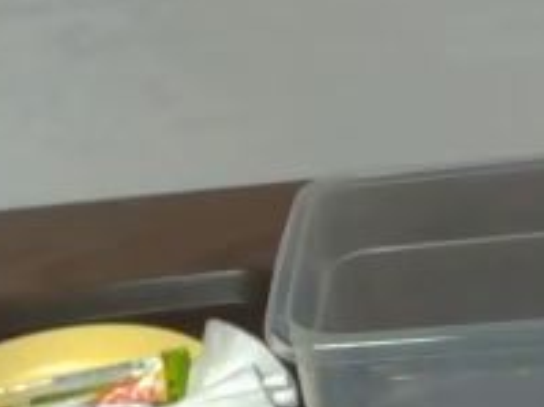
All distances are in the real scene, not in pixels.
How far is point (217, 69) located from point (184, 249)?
0.130 metres

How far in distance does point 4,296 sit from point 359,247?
0.262 metres

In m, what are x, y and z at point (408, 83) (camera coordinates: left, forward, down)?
(-0.093, 0.603, -0.080)

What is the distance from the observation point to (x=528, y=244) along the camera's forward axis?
371mm

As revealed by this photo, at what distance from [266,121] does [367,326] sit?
0.274 m

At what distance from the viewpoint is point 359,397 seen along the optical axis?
0.858 ft

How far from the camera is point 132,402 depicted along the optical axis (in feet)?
1.305

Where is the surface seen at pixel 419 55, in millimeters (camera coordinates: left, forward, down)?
(-99, 594, -96)

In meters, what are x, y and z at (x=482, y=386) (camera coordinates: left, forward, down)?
(-0.064, 0.262, 0.056)

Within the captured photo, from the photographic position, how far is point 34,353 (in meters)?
0.448

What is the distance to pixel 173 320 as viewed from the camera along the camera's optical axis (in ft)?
1.593

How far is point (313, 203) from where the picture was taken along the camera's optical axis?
0.341 m

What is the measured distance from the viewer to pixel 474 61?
0.591 metres

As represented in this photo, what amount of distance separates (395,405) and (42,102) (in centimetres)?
44.5

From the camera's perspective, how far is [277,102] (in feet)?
2.038

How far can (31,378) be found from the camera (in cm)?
44.2
